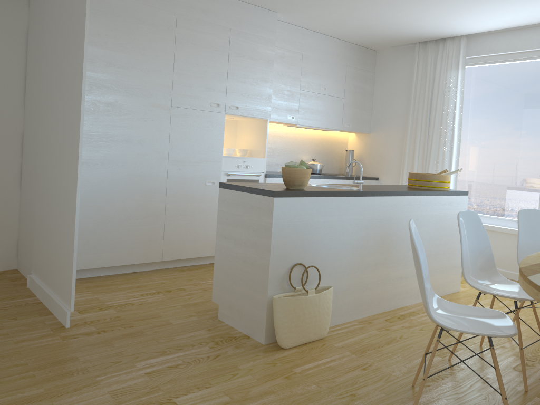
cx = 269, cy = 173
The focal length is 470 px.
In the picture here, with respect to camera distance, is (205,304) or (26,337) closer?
(26,337)

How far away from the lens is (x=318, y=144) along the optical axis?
6.45 m

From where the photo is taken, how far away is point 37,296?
3452 millimetres

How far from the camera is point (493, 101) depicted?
5.33m

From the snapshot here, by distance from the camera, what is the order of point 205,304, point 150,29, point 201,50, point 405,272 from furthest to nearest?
point 201,50 > point 150,29 > point 405,272 > point 205,304

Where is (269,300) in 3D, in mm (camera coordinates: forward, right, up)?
(2871, -2, -786)

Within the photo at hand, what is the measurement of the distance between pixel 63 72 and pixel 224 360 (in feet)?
7.09

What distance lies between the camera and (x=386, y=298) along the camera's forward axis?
366cm

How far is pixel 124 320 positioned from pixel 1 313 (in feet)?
2.65

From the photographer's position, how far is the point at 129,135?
4.09 m

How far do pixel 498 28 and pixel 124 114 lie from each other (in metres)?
4.02

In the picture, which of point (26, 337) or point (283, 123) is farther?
point (283, 123)

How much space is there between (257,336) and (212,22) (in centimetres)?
300

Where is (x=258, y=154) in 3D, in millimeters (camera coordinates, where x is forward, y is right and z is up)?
(5217, -133, 204)

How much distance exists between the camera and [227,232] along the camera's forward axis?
126 inches

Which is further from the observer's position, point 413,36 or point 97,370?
point 413,36

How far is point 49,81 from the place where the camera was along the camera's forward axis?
342cm

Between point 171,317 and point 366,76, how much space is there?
4.41m

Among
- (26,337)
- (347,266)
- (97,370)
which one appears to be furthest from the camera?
(347,266)

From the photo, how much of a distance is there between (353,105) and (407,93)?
71cm

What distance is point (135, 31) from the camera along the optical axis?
4.05m

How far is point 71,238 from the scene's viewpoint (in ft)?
9.69

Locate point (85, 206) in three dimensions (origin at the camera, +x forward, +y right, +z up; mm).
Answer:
(3885, -1539, -278)
